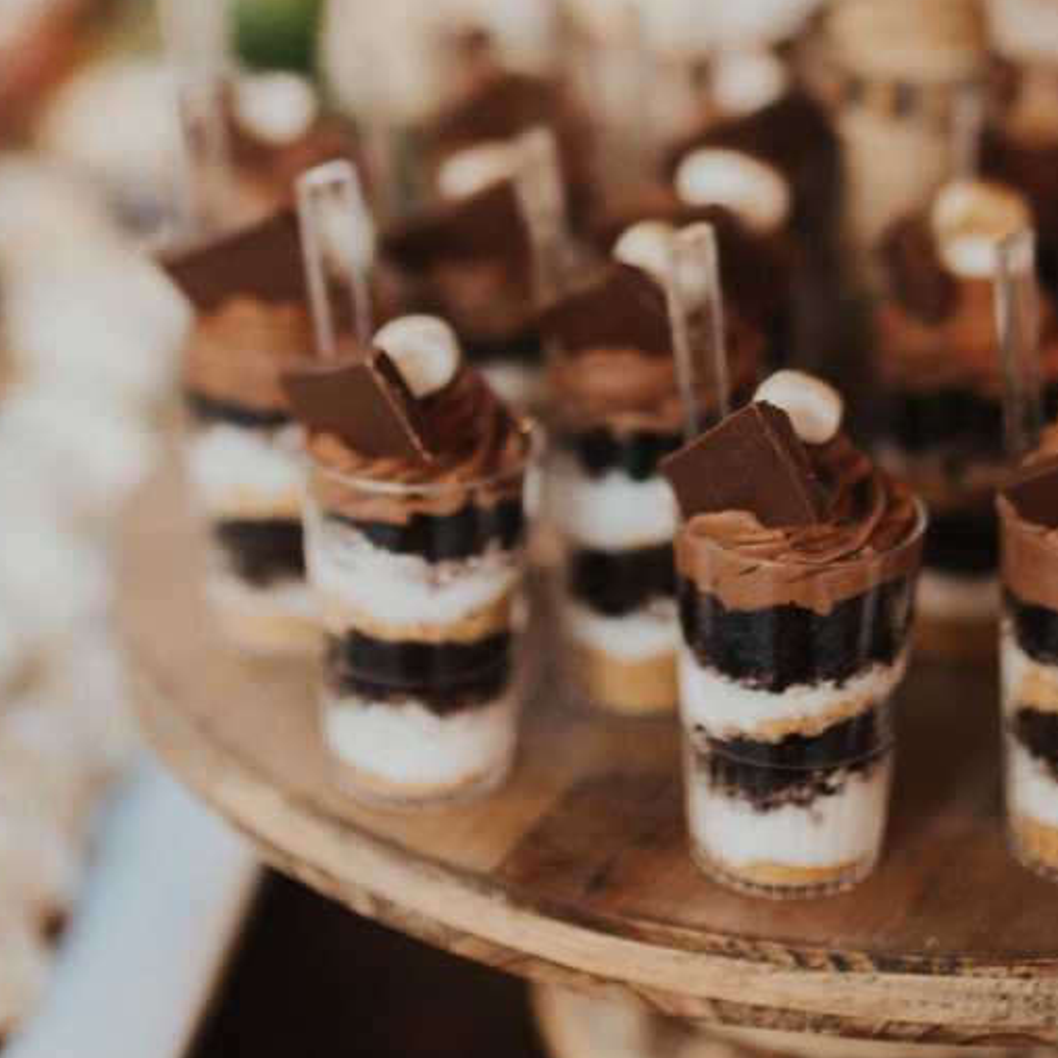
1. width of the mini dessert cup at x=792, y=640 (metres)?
0.039
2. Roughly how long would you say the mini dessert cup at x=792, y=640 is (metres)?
0.092
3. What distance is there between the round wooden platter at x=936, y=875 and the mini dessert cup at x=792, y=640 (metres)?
0.059
